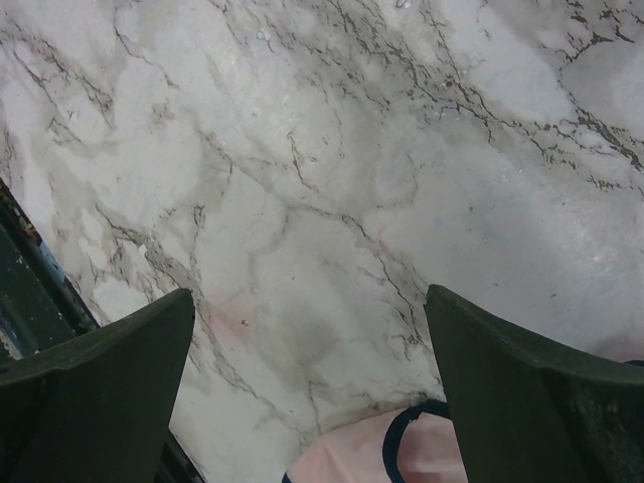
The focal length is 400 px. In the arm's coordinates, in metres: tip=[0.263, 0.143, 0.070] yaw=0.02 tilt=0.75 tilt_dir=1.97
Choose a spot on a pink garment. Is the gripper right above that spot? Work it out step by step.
Pink garment: pixel (356, 453)
Going straight down, the gripper lands at: (350, 261)
Gap right in the image ≈ 0.007 m
Gap up in the image ≈ -0.100 m
Image right, in the arm's axes = (cos(yaw), sin(yaw)) = (cos(0.02), sin(0.02)) = (1.000, 0.020)
Image up, in the arm's axes = (-sin(yaw), cos(yaw)) = (-0.020, 1.000)
Move = gap right × image right + gap up × image up = 0.007 × (1.000, 0.020) + (-0.100) × (-0.020, 1.000) = (0.009, -0.100) m
Target = tip + move = (0.263, 0.143) + (0.009, -0.100) = (0.272, 0.043) m
Length of the move = √(0.009² + (-0.100)²) = 0.100 m
Lined up (within 0.02 m)? 0.100 ≥ 0.02, so no
